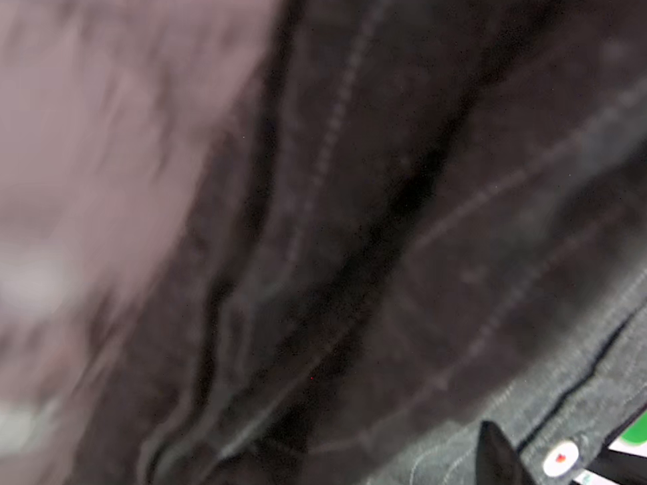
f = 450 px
Give the straight-line distance between the white button at [562, 457] and the tool tip. Measure in mm. Just the number. Answer: 85
